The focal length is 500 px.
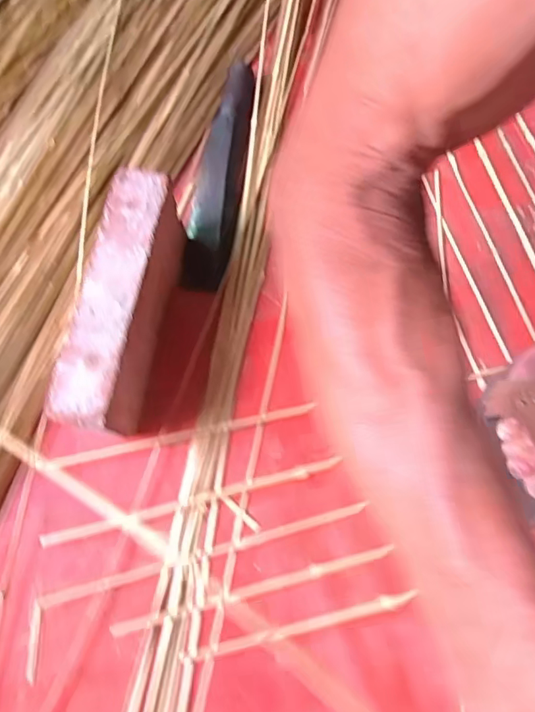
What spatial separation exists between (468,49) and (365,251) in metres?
0.073

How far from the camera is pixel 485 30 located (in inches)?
5.98

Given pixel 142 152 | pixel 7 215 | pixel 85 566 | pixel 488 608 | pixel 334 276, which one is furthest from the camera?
pixel 142 152

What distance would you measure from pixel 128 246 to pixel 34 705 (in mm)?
384

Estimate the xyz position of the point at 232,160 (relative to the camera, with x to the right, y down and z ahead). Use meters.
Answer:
(-0.041, -0.220, 0.547)

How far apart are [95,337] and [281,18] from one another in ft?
1.609

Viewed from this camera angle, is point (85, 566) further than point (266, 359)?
No

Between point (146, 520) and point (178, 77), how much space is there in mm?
494

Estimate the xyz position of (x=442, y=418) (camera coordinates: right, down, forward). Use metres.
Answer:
(0.061, 0.022, 0.180)

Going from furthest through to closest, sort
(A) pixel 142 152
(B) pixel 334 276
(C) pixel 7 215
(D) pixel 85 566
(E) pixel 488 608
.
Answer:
(A) pixel 142 152
(C) pixel 7 215
(D) pixel 85 566
(B) pixel 334 276
(E) pixel 488 608

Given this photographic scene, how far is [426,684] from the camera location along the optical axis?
1.370 feet

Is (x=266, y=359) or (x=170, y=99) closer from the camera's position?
(x=266, y=359)

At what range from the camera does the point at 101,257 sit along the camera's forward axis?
1.330 feet

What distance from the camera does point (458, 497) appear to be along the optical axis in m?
0.171

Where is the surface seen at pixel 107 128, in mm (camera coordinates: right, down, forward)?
(-179, -254, 534)

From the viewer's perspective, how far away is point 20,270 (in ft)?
1.570

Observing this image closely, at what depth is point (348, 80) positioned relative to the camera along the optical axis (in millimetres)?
192

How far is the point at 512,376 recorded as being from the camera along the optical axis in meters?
0.466

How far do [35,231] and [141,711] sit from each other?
44.7cm

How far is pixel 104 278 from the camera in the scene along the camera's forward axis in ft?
1.313

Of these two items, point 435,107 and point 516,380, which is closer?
point 435,107

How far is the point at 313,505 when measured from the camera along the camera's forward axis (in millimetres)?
460

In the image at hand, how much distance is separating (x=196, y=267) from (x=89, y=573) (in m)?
0.324
